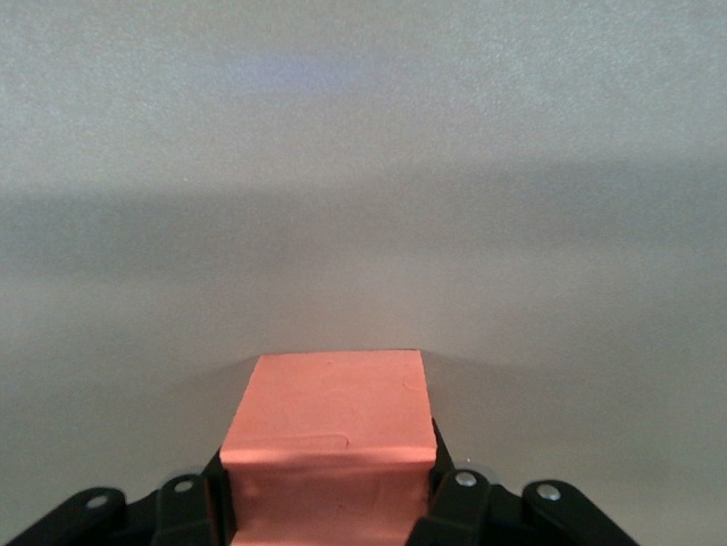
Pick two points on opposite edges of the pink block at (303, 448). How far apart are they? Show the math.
Real size ≈ 5.7 cm
Edges: (222, 448), (435, 448)
Size in pixels = 435 - 222 = 213 px
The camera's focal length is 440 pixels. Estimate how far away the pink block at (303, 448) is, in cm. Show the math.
Depth = focal length * real size / size in pixels = 440 * 5.7 / 213 = 11.8 cm
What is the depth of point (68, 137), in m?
0.15
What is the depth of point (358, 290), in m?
0.16
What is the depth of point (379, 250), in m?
0.16
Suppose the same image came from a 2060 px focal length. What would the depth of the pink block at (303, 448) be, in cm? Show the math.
Depth = focal length * real size / size in pixels = 2060 * 5.7 / 213 = 55.1 cm
